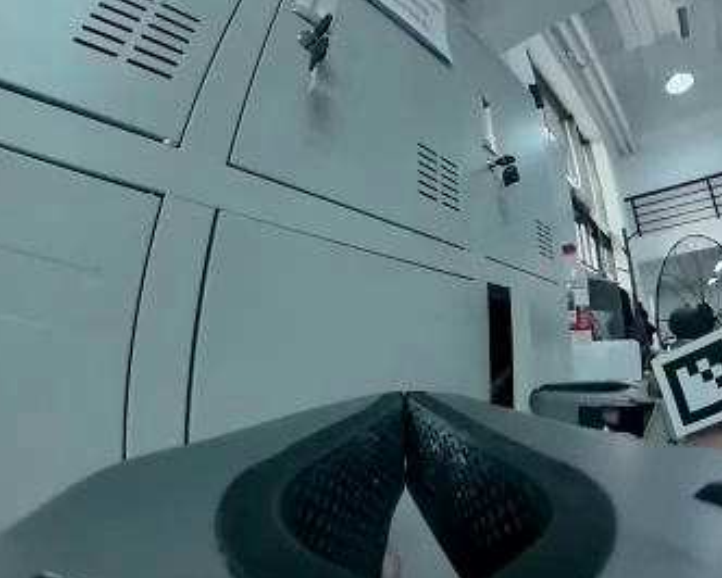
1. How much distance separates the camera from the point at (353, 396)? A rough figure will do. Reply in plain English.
The point at (353, 396) sits about 23 centimetres away.
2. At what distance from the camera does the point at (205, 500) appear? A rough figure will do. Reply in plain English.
6 centimetres or so.
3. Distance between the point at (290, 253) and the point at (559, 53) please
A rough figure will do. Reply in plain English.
My estimate is 483 centimetres.
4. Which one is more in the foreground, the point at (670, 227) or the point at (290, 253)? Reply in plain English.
That would be the point at (290, 253).
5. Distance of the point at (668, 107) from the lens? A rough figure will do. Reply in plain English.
Around 376 centimetres.
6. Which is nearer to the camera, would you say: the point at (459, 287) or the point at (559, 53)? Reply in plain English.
The point at (459, 287) is in front.
